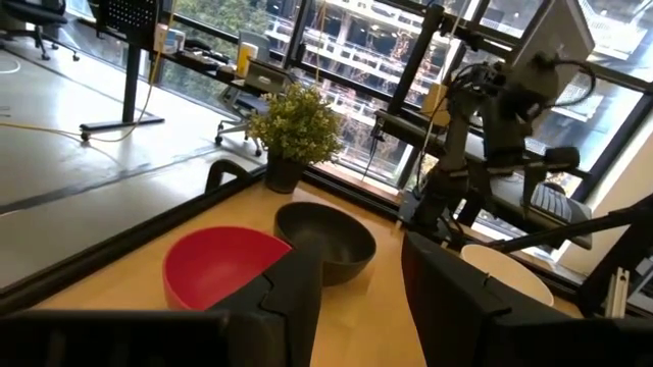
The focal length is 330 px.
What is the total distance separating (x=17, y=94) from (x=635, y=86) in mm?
5139

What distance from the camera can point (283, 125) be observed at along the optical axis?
1.962ft

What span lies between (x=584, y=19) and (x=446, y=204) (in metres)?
0.882

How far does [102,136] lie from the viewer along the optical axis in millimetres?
2532

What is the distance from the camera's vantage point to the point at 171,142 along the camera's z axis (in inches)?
112.61

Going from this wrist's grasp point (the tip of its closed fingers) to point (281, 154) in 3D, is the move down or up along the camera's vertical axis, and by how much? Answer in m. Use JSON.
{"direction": "up", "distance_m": 0.083}

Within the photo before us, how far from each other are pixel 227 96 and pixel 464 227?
3166mm

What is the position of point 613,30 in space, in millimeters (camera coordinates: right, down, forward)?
(2348, -1299, 2703)

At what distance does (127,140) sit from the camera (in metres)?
2.602

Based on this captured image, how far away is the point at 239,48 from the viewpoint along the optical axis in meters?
2.240

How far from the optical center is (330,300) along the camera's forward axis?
0.461m

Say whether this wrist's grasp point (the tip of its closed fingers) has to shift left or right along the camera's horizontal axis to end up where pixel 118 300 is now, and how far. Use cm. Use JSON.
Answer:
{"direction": "left", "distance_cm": 23.6}

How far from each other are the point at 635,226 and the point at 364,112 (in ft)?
9.674

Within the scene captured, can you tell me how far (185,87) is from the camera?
3702 millimetres

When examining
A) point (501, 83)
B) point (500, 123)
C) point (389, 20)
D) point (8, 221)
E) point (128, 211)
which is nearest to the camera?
point (500, 123)

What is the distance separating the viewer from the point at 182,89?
12.194 feet

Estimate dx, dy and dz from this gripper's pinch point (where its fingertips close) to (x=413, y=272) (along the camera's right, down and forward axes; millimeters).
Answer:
(12, 4, -22)

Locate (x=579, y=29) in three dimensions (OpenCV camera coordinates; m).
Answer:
(0.816, -0.518, 1.069)

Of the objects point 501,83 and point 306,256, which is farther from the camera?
point 501,83

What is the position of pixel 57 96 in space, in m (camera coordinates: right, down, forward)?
(-2.376, -0.793, 2.852)

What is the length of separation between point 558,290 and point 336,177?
21.82 inches

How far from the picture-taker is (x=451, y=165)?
0.690m

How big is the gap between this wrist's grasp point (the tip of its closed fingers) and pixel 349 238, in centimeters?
43.0

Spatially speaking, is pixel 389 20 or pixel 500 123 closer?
pixel 500 123

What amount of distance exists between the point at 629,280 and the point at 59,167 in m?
2.627

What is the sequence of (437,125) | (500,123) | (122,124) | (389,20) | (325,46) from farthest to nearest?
(325,46), (389,20), (122,124), (437,125), (500,123)

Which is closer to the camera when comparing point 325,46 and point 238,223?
point 238,223
